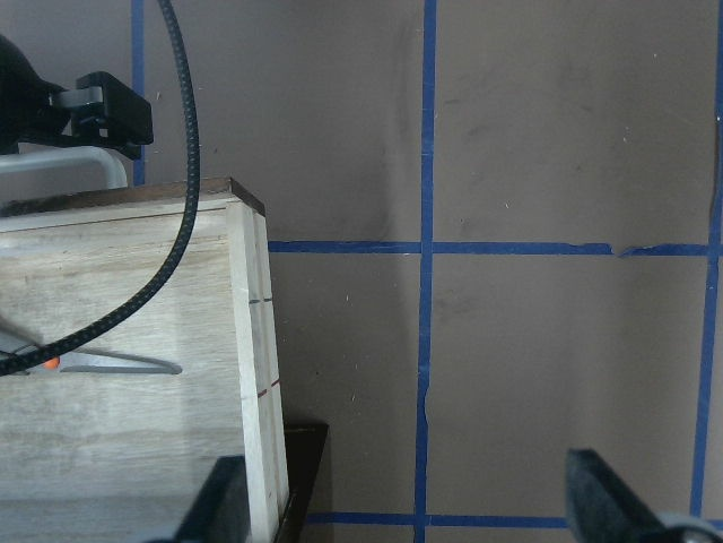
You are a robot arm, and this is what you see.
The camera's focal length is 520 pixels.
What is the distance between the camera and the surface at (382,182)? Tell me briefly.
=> Depth: 43.9 cm.
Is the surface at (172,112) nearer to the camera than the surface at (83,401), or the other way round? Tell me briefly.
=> the surface at (83,401)
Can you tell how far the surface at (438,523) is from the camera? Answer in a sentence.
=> That's 46.1 cm.
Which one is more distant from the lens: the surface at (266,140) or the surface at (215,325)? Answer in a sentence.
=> My answer is the surface at (266,140).
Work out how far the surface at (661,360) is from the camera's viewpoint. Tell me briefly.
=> Looks like 44.3 cm.
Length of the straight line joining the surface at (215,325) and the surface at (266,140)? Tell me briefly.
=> Looks like 17.9 cm.
